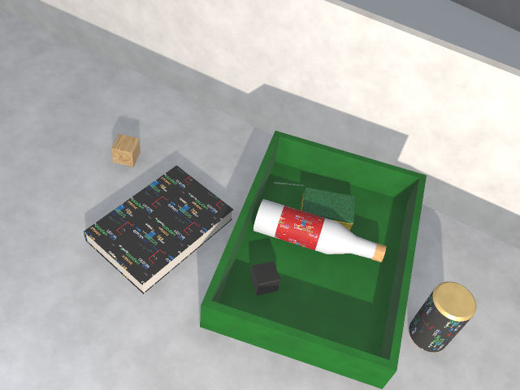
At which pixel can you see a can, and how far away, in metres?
[442,316], 0.812 metres

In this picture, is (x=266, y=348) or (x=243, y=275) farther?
(x=243, y=275)

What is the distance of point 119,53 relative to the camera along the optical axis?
152.3cm

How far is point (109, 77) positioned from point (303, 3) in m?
0.46

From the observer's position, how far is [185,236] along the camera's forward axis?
951 millimetres

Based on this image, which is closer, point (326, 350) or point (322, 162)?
point (326, 350)

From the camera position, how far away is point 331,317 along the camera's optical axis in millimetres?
915

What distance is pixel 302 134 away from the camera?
4.557ft

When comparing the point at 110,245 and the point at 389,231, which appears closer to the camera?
the point at 110,245

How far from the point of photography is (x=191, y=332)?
875mm

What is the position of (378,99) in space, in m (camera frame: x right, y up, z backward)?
(0.258, 0.208, -1.205)

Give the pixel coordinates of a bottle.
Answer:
(313, 231)

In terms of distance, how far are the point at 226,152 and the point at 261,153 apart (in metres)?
0.07

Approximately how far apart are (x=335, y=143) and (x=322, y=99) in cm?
12.6

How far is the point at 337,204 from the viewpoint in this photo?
102.6cm

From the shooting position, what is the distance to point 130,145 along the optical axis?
1.06 metres

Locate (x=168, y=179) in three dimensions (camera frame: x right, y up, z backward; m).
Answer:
(-0.170, 0.028, -1.025)

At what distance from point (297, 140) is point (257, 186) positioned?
14.3cm

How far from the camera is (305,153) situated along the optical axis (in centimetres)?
107.9
